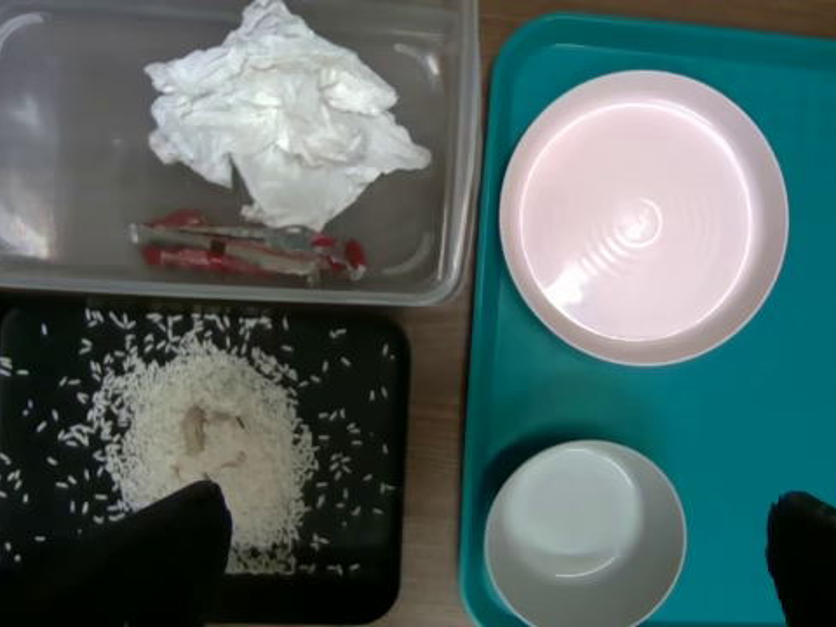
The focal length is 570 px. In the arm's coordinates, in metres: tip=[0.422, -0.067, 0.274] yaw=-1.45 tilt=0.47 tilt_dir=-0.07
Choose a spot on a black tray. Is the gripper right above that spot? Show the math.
Black tray: pixel (323, 594)
Spot straight below the gripper: (460, 366)
Gap right in the picture ~ -0.089 m
Gap up in the picture ~ -0.148 m
Picture right, in the arm's axes = (cos(yaw), sin(yaw)) = (cos(-1.45), sin(-1.45)) = (0.121, -0.993)
Picture up, in the arm's axes = (-sin(yaw), cos(yaw)) = (0.993, 0.121)
Move = gap right * picture right + gap up * picture up = -0.089 * (0.121, -0.993) + (-0.148) * (0.993, 0.121) = (-0.158, 0.070) m
Target = tip + move = (0.422, -0.067) + (-0.158, 0.070) = (0.264, 0.003) m
Distance to move = sqrt((-0.158)**2 + 0.070**2) = 0.173 m
Lined up (within 0.02 m)? 0.173 >= 0.02, so no
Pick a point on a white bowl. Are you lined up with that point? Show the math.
White bowl: pixel (587, 519)
Spot straight below the gripper: (460, 366)
Gap right in the picture ~ 0.084 m
Gap up in the picture ~ -0.102 m
Picture right, in the arm's axes = (cos(yaw), sin(yaw)) = (cos(-1.45), sin(-1.45)) = (0.121, -0.993)
Picture up, in the arm's axes = (-sin(yaw), cos(yaw)) = (0.993, 0.121)
Move = gap right * picture right + gap up * picture up = 0.084 * (0.121, -0.993) + (-0.102) * (0.993, 0.121) = (-0.091, -0.096) m
Target = tip + move = (0.422, -0.067) + (-0.091, -0.096) = (0.331, -0.163) m
Distance to move = sqrt((-0.091)**2 + (-0.096)**2) = 0.132 m
Lined up (within 0.02 m)? 0.132 >= 0.02, so no
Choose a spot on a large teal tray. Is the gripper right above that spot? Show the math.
Large teal tray: pixel (741, 417)
Spot straight below the gripper: (460, 366)
Gap right in the picture ~ 0.192 m
Gap up in the picture ~ -0.035 m
Picture right, in the arm's axes = (cos(yaw), sin(yaw)) = (cos(-1.45), sin(-1.45)) = (0.121, -0.993)
Picture up, in the arm's axes = (-sin(yaw), cos(yaw)) = (0.993, 0.121)
Move = gap right * picture right + gap up * picture up = 0.192 * (0.121, -0.993) + (-0.035) * (0.993, 0.121) = (-0.012, -0.195) m
Target = tip + move = (0.422, -0.067) + (-0.012, -0.195) = (0.410, -0.262) m
Distance to move = sqrt((-0.012)**2 + (-0.195)**2) = 0.195 m
Lined up (within 0.02 m)? 0.195 >= 0.02, so no
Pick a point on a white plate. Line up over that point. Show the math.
White plate: pixel (645, 220)
Spot straight below the gripper: (460, 366)
Gap right in the picture ~ 0.122 m
Gap up in the picture ~ 0.098 m
Picture right, in the arm's axes = (cos(yaw), sin(yaw)) = (cos(-1.45), sin(-1.45)) = (0.121, -0.993)
Picture up, in the arm's axes = (-sin(yaw), cos(yaw)) = (0.993, 0.121)
Move = gap right * picture right + gap up * picture up = 0.122 * (0.121, -0.993) + 0.098 * (0.993, 0.121) = (0.112, -0.109) m
Target = tip + move = (0.422, -0.067) + (0.112, -0.109) = (0.534, -0.176) m
Distance to move = sqrt(0.112**2 + (-0.109)**2) = 0.156 m
Lined up to begin with (within 0.02 m)? 0.156 >= 0.02, so no
